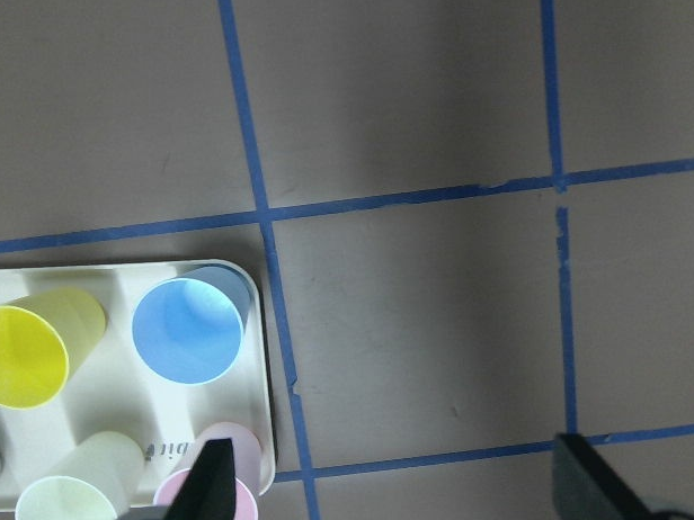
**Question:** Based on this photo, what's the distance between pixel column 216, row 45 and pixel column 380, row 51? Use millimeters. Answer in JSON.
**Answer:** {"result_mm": 122}

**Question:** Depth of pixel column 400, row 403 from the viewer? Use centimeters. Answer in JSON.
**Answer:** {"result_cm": 46.0}

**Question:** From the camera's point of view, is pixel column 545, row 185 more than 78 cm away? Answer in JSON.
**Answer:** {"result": false}

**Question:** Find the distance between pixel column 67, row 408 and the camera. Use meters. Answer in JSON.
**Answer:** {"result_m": 0.450}

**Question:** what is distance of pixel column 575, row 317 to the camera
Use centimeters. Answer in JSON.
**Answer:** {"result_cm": 44.5}

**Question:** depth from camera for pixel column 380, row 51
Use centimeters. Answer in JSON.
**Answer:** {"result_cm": 39.2}

